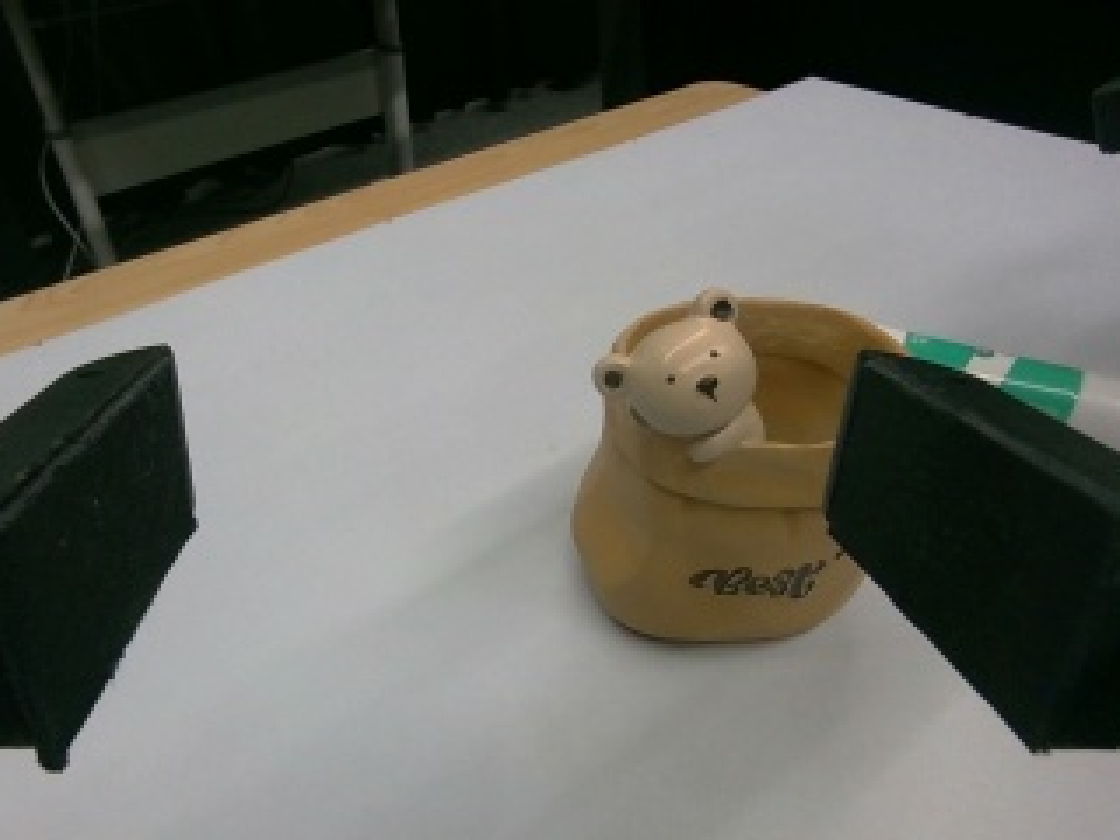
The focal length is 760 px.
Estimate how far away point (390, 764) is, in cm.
20.1
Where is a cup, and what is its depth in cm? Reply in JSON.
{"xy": [715, 495], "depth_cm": 18.3}
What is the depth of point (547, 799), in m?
0.192
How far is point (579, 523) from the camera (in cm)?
23.2
